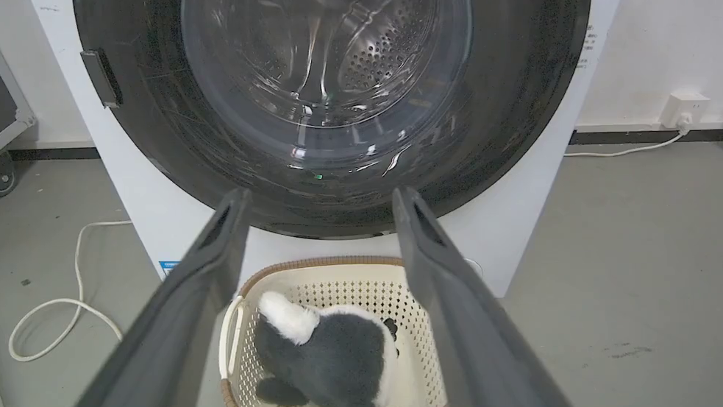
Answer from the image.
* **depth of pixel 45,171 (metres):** 1.04
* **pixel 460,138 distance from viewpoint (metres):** 0.41
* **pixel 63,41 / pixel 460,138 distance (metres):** 0.46
